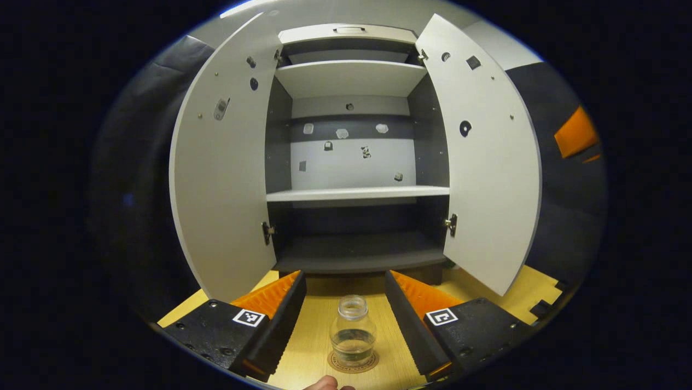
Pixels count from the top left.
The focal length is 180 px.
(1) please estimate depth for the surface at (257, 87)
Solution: 11.5 inches.
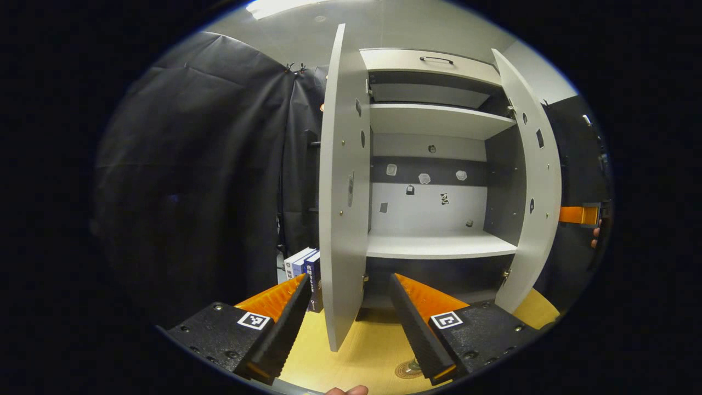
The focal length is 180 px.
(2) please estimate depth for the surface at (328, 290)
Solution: 7.3 inches.
